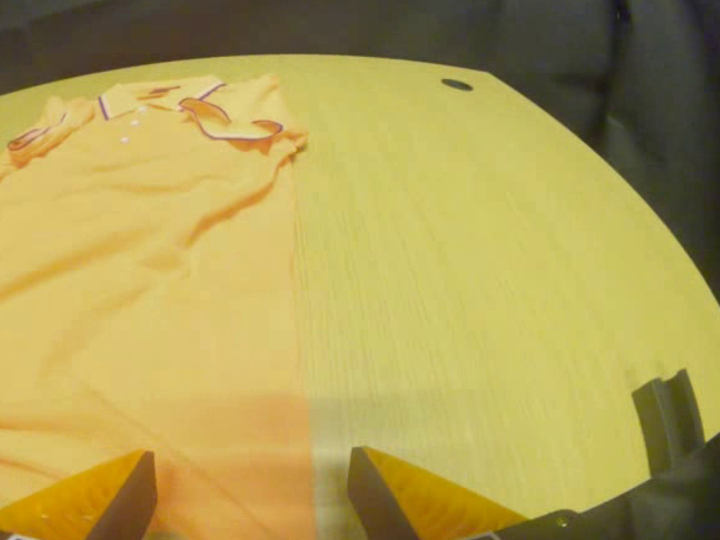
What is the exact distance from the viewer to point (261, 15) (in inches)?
22.02

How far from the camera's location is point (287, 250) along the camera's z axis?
0.837 feet

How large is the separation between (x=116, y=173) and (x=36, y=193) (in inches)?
3.23

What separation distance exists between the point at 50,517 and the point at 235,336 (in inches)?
5.78

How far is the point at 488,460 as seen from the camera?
17.6cm

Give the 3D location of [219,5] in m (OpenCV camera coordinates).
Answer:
(-0.203, -0.550, 0.526)

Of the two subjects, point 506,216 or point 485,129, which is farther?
point 485,129

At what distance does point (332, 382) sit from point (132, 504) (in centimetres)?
12.0

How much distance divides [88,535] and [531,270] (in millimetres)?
306

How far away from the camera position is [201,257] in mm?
239

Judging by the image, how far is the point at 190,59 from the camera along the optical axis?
578 mm

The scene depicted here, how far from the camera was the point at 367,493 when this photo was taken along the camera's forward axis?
121 mm

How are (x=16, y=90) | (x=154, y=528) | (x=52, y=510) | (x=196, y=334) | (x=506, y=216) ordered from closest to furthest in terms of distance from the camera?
(x=52, y=510) < (x=154, y=528) < (x=196, y=334) < (x=506, y=216) < (x=16, y=90)

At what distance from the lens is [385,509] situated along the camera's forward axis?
101 mm

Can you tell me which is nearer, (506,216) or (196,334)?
(196,334)

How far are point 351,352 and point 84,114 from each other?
18.02 inches

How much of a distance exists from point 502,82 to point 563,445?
723mm

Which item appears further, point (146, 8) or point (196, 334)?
point (146, 8)

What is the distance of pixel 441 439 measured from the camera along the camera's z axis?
18.2 cm

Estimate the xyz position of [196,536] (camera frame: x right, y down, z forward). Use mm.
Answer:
(-63, 136, 127)

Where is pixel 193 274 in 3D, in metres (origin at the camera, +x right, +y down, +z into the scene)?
(-0.102, 0.003, 0.228)

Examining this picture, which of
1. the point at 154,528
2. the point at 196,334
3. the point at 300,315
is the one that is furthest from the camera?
the point at 300,315

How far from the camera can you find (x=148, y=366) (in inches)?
7.08
